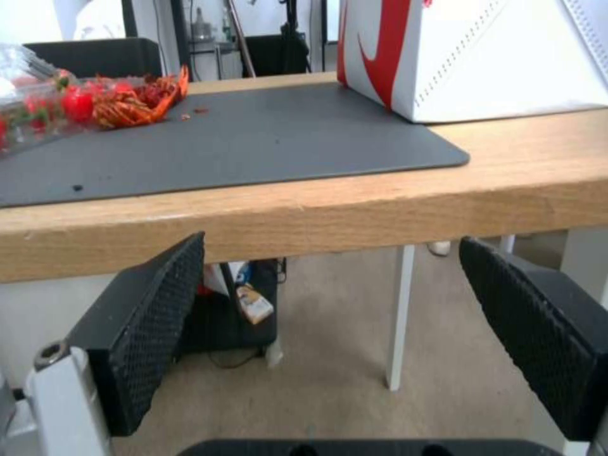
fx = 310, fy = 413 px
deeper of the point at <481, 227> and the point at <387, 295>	The point at <387, 295>.
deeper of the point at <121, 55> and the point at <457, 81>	The point at <121, 55>.
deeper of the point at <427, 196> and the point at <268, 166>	The point at <268, 166>.
